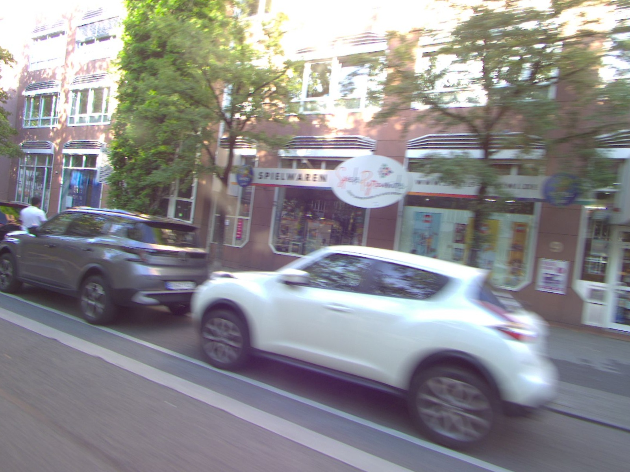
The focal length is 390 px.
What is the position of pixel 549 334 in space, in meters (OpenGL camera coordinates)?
(5.54, -2.26, -9.22)

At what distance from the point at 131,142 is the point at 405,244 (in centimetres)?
1171

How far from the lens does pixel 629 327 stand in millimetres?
9909

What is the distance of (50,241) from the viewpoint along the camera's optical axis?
6.27 m

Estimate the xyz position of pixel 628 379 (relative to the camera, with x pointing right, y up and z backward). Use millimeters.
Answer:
(4909, -2170, -6093)

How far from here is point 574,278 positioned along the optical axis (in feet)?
34.3

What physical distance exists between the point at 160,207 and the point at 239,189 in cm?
329

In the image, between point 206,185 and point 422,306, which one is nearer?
point 422,306

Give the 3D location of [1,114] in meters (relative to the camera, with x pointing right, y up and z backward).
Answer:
(-17.79, 6.63, -22.02)

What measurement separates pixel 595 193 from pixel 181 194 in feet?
45.0

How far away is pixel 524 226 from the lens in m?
11.3

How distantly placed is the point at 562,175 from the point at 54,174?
25.1 metres

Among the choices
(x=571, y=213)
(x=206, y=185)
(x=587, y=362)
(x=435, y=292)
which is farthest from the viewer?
(x=206, y=185)

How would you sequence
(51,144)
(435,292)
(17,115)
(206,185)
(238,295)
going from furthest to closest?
(17,115)
(51,144)
(206,185)
(238,295)
(435,292)

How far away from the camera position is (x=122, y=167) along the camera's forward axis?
1676cm

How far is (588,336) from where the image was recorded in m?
9.74

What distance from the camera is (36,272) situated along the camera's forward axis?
6297 millimetres

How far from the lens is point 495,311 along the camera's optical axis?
11.1 ft

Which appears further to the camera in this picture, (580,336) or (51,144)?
(51,144)

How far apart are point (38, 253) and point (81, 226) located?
0.94 metres

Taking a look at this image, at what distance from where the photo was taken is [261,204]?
15.5 m

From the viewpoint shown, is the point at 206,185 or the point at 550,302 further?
the point at 206,185

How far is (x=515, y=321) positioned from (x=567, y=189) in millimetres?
7088
